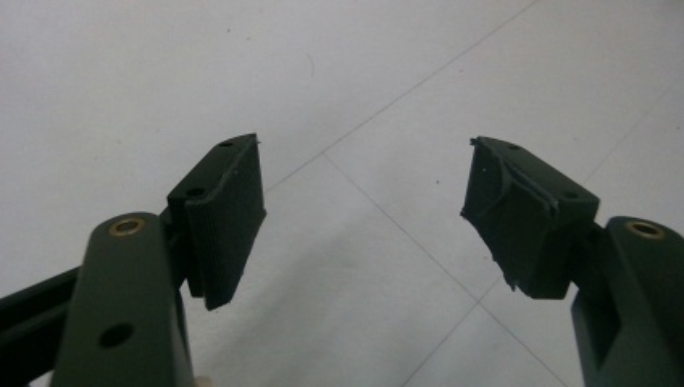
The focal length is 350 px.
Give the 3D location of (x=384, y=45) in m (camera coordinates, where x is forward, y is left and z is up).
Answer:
(0.201, -0.026, 0.085)

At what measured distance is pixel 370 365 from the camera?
11.7 cm

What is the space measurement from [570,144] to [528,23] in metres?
0.094

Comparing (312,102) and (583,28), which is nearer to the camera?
(312,102)

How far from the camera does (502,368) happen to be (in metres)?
0.118

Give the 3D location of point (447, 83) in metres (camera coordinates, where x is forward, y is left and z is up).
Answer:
(0.187, -0.058, 0.059)

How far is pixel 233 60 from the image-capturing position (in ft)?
0.633

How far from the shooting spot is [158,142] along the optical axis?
0.163 m

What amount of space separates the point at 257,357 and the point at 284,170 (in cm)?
7.7

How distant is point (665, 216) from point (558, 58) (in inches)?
3.98

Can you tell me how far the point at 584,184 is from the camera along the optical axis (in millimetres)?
156

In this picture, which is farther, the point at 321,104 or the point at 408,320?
the point at 321,104

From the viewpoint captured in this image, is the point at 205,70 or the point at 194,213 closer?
the point at 194,213

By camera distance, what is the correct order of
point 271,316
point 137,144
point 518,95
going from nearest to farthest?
point 271,316, point 137,144, point 518,95

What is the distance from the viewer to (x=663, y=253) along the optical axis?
0.064m

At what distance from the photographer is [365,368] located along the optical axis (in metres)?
0.117

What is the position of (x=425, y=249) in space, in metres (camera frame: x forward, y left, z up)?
(0.139, -0.034, -0.022)

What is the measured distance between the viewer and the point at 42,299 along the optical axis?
6.5 cm

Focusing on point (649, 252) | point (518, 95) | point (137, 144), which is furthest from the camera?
point (518, 95)

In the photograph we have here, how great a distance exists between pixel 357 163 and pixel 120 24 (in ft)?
0.564

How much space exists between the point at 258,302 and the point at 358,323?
0.121 ft

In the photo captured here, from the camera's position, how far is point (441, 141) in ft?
0.547

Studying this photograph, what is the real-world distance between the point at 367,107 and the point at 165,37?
127mm
